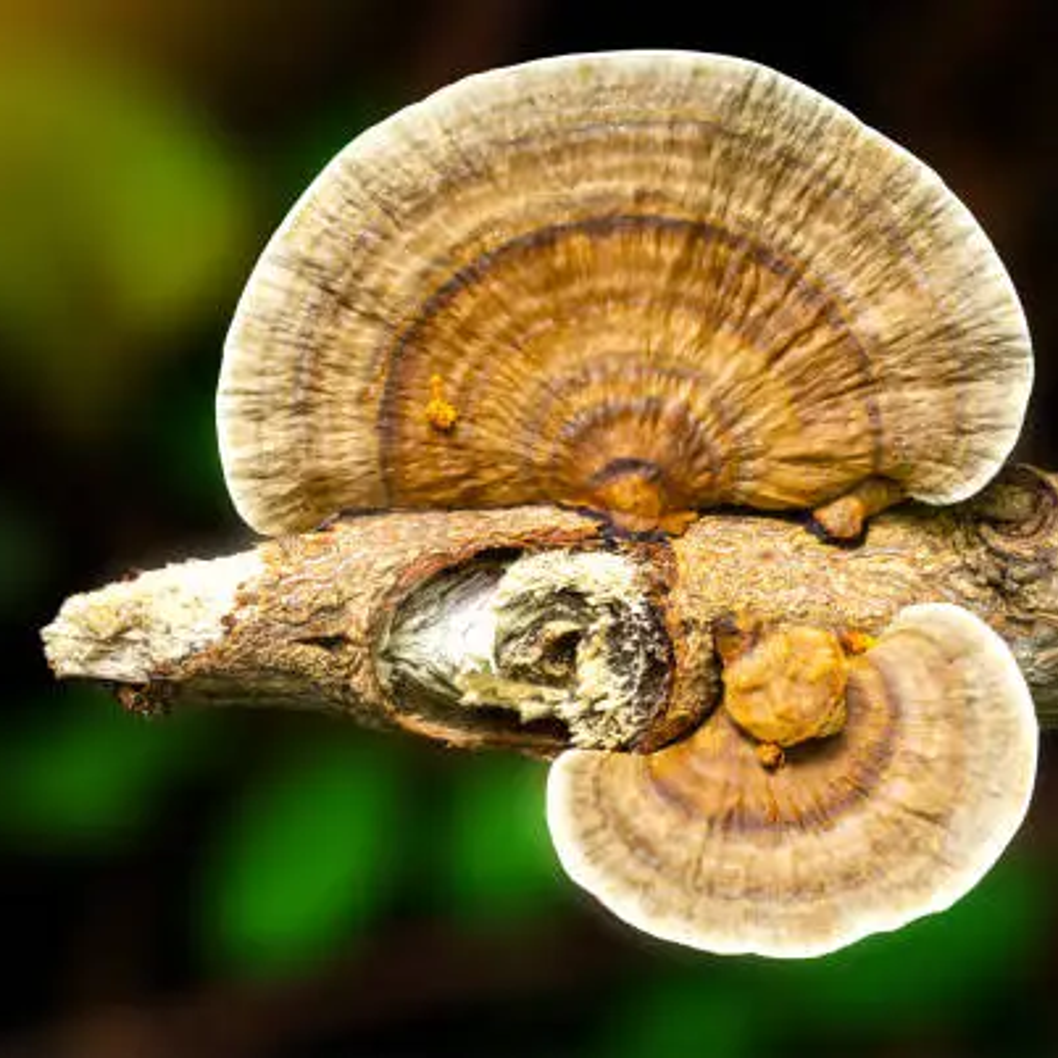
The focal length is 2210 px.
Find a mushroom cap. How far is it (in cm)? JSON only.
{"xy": [619, 303], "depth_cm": 13.6}
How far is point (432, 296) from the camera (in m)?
0.136
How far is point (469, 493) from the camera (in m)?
0.143
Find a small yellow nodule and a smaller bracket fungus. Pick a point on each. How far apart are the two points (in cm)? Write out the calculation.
Small yellow nodule: at (785, 688), depth ≈ 13.7 cm
Smaller bracket fungus: at (817, 804), depth ≈ 13.9 cm
Gap in the image plane ≈ 0.8 cm
Depth gap = 13.9 - 13.7 = 0.2 cm
Distance = √(gap in the image plane² + depth gap²) = √(0.8² + 0.2²) = 0.8 cm
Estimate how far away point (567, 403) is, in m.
0.139
